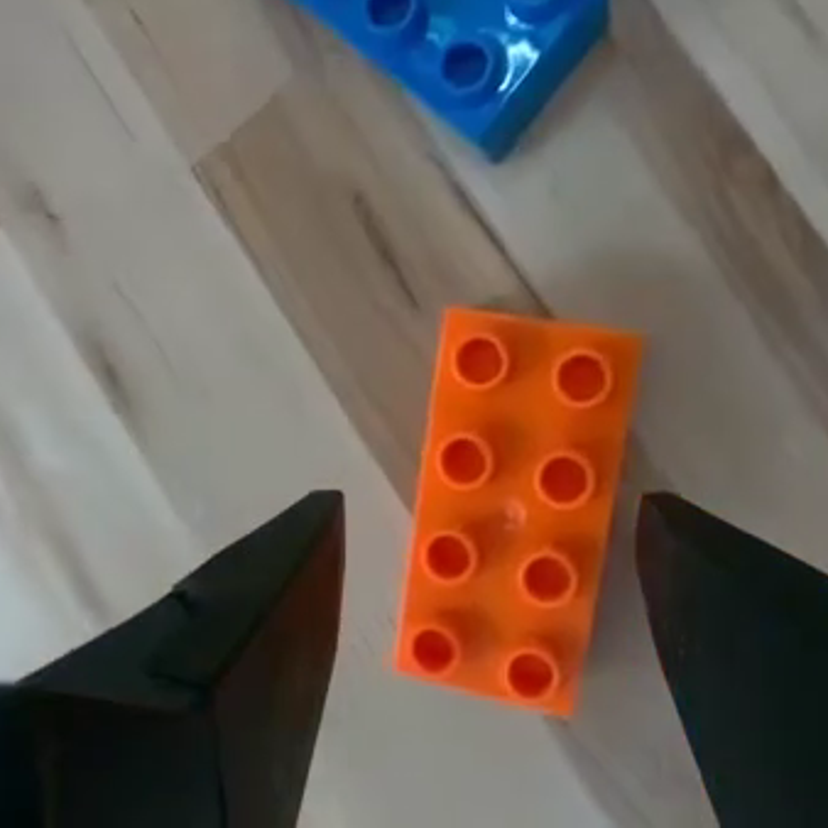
[request] In the photo, does the blue block at pixel (432, 3) sit to the right or to the left of the fingertips?
[reply] left
[request] in the photo, does the orange-red eight-stud block at pixel (518, 515) have to go down or up to get to the blue block at pixel (432, 3)?
[reply] up
